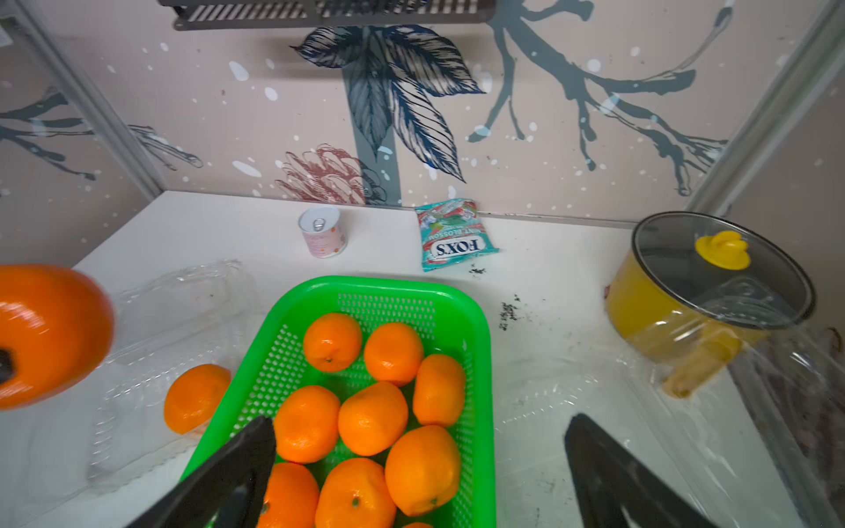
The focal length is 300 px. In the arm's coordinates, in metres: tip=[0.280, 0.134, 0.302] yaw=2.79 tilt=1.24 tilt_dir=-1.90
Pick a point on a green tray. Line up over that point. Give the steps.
Green tray: pixel (447, 320)
Spot straight below the gripper: below the image
Offset right in the image ≈ 0.019 m
Offset up in the image ≈ 0.189 m
Image right, in the arm's axes = (cos(yaw), sin(yaw)) = (cos(2.79), sin(2.79)) = (-0.939, 0.344)
Image up, in the arm's axes = (-sin(yaw), cos(yaw)) = (-0.344, -0.939)
Move = offset right · image right + offset up · image up = 0.019 · (-0.939, 0.344) + 0.189 · (-0.344, -0.939) = (-0.083, -0.171) m
New position = tip + move = (0.280, 0.134) + (-0.083, -0.171) = (0.197, -0.037) m
Distance to move = √((-0.083)² + (-0.171)²) = 0.190 m
Lined up to begin with (within 0.02 m)? 0.190 ≥ 0.02, so no
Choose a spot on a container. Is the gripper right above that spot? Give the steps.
Container: pixel (705, 287)
Spot straight below the gripper: below the image
Offset right in the image ≈ 0.300 m
Offset up in the image ≈ 0.179 m
Image right, in the arm's axes = (cos(yaw), sin(yaw)) = (cos(2.79), sin(2.79)) = (-0.939, 0.344)
Image up, in the arm's axes = (-sin(yaw), cos(yaw)) = (-0.344, -0.939)
Move = offset right · image right + offset up · image up = 0.300 · (-0.939, 0.344) + 0.179 · (-0.344, -0.939) = (-0.343, -0.065) m
New position = tip + move = (0.280, 0.134) + (-0.343, -0.065) = (-0.063, 0.069) m
Distance to move = √((-0.343)² + (-0.065)²) = 0.349 m
Lined up (within 0.02 m)? 0.349 ≥ 0.02, so no
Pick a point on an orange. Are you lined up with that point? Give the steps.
Orange: pixel (306, 416)
Spot straight below the gripper: below the image
Offset right in the image ≈ -0.139 m
Offset up in the image ≈ 0.081 m
Image right, in the arm's axes = (cos(yaw), sin(yaw)) = (cos(2.79), sin(2.79)) = (-0.939, 0.344)
Image up, in the arm's axes = (-sin(yaw), cos(yaw)) = (-0.344, -0.939)
Move = offset right · image right + offset up · image up = -0.139 · (-0.939, 0.344) + 0.081 · (-0.344, -0.939) = (0.103, -0.124) m
New position = tip + move = (0.280, 0.134) + (0.103, -0.124) = (0.383, 0.010) m
Distance to move = √(0.103² + (-0.124)²) = 0.161 m
Lined up (within 0.02 m)? 0.161 ≥ 0.02, so no
